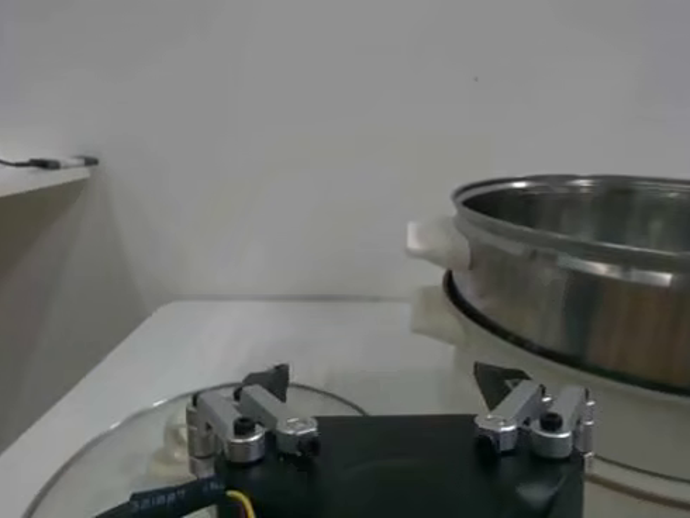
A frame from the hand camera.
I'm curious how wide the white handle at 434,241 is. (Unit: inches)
1.7 inches

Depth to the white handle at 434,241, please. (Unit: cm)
33.2 centimetres

